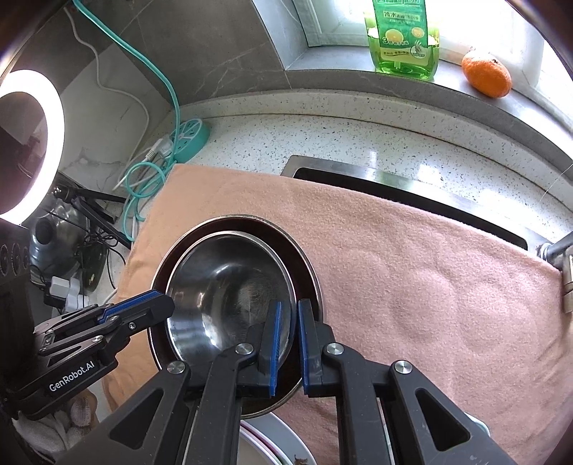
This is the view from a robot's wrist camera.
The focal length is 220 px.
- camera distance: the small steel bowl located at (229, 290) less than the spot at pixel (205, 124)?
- yes
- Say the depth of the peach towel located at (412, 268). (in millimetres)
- Roughly 171 millimetres.
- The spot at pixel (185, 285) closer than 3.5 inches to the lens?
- no
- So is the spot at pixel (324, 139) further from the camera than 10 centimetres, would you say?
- yes
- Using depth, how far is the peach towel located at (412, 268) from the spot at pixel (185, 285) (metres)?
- Around 0.192 metres, point to point.
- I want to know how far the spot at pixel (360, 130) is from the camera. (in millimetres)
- The depth is 281 millimetres.
